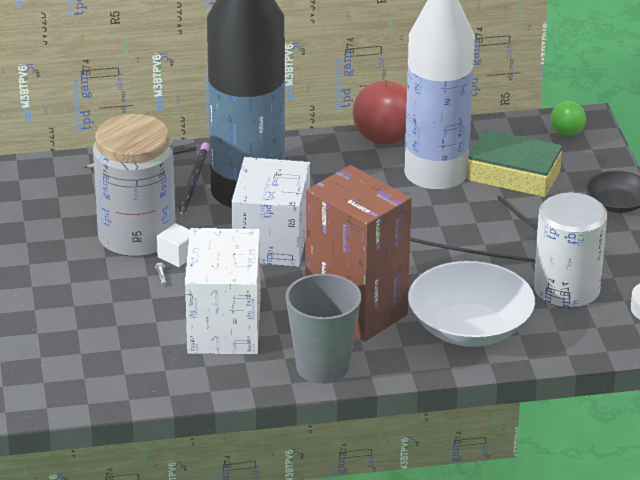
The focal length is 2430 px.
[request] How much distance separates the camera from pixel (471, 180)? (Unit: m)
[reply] 2.89
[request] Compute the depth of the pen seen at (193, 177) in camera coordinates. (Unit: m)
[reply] 2.88
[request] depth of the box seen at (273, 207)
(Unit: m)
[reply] 2.71
